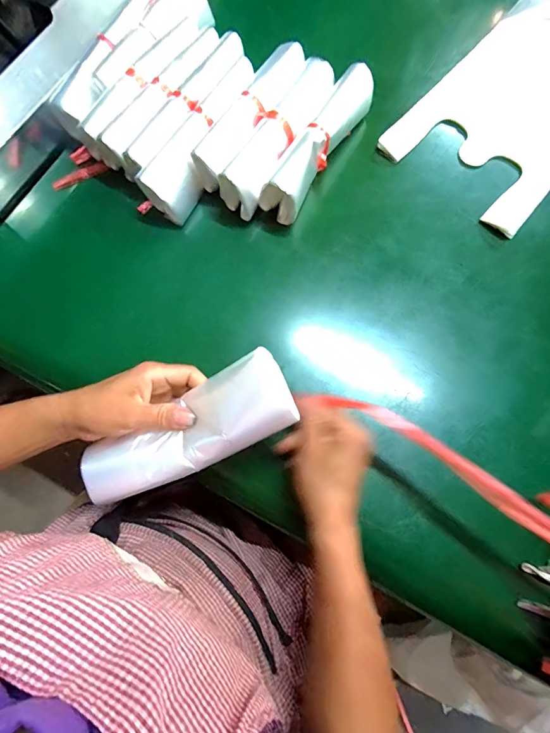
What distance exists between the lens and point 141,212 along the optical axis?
470mm

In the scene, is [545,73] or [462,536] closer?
[462,536]

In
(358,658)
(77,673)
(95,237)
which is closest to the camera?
(77,673)

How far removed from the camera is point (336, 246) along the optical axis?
449 mm

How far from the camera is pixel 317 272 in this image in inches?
17.45

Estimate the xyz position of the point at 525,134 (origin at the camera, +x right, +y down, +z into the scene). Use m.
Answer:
(0.319, -0.295, 0.476)

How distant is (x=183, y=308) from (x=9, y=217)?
0.238m

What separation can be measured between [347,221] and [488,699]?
2.249 feet

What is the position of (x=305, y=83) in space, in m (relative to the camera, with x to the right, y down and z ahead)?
(0.036, -0.338, 0.446)

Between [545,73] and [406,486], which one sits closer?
[406,486]

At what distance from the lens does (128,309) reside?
0.512 meters

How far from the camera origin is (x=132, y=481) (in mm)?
330

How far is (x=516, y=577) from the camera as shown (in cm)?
35.2

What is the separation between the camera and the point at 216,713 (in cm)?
21.6

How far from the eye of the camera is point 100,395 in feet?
1.022

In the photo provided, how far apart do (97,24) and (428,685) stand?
121.4 cm

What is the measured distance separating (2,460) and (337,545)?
0.292 meters

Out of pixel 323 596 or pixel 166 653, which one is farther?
pixel 323 596

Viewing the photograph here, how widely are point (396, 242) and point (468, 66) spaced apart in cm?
28.3

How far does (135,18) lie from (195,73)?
11.6 cm

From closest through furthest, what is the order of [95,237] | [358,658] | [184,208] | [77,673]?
[77,673] → [358,658] → [184,208] → [95,237]

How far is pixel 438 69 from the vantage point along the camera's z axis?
0.519 meters

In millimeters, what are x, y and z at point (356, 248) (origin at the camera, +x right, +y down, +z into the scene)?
(98, -142, 446)
